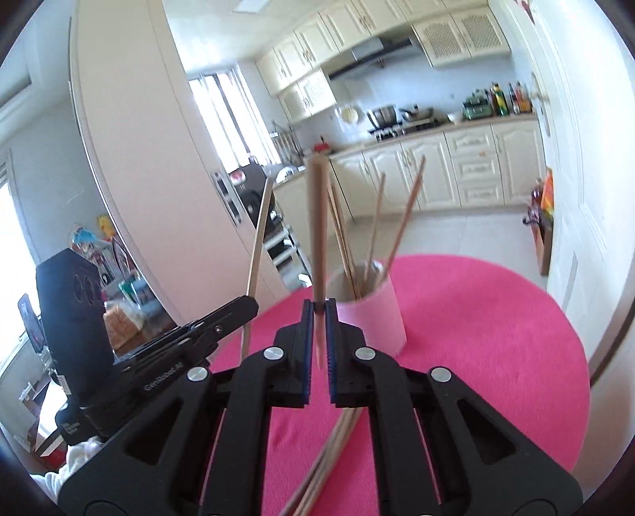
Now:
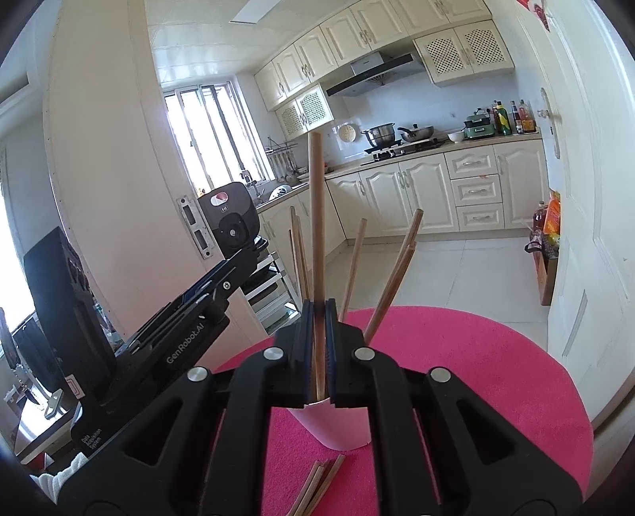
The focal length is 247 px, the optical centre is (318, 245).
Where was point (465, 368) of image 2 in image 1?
[464, 292]
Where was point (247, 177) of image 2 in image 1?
[253, 161]
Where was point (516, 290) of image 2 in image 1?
[516, 262]
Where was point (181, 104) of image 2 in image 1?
hidden
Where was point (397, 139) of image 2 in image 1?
[398, 120]
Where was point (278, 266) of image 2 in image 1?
[293, 239]
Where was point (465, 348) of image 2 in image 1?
[463, 279]
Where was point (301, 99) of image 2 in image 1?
[303, 84]
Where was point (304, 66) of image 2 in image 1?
[305, 52]
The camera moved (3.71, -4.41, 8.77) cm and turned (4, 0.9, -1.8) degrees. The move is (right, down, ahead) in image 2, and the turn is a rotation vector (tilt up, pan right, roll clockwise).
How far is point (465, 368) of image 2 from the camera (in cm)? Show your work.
Match in image 1: (464, 292)
Lens distortion: too large to triangulate
Depth by eye ≈ 22.2 cm
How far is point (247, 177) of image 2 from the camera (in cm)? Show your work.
Match in image 1: (253, 161)
Lens distortion: small
Corrected for the turn = (253, 161) rotated by (-4, -0.9, 1.8) degrees = (253, 178)
Shift in x = 253 − 247 = 6 px, too small to triangulate
Depth by eye ≈ 260.4 cm
